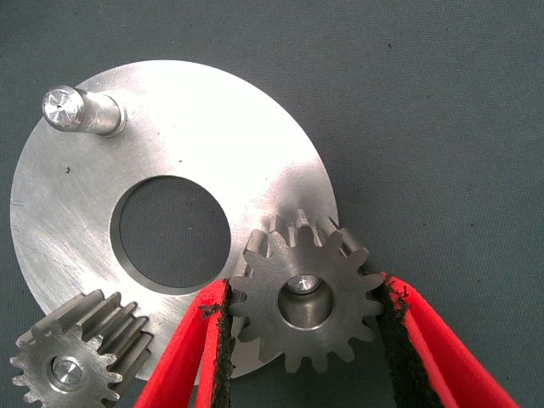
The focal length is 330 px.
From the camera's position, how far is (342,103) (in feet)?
0.415

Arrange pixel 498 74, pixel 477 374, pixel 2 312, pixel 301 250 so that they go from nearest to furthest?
pixel 477 374, pixel 301 250, pixel 498 74, pixel 2 312

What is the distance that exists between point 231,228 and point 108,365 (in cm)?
6.6

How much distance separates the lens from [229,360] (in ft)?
0.257

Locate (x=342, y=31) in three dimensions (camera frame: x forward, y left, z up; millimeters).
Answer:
(122, -26, 67)

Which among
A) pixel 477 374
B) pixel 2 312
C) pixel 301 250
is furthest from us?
pixel 2 312

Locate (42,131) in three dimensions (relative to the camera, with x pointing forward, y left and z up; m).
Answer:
(0.127, 0.091, 0.031)

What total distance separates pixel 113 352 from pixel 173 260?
41 millimetres

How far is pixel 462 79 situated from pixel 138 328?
16.1cm

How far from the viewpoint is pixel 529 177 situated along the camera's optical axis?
128 mm

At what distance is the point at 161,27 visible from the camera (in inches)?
4.95

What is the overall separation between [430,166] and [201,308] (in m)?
0.102

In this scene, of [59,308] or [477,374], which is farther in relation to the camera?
[59,308]

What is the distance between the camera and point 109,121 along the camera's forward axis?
0.392 feet

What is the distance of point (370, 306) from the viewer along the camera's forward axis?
85 mm

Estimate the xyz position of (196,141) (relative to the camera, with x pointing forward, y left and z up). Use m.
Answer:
(0.125, 0.030, 0.026)

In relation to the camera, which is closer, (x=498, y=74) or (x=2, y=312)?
(x=498, y=74)

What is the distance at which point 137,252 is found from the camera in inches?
5.58

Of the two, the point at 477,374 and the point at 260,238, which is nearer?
the point at 477,374

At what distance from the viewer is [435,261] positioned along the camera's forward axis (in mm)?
136

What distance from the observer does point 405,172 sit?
0.130 m

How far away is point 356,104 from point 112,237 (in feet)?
0.370
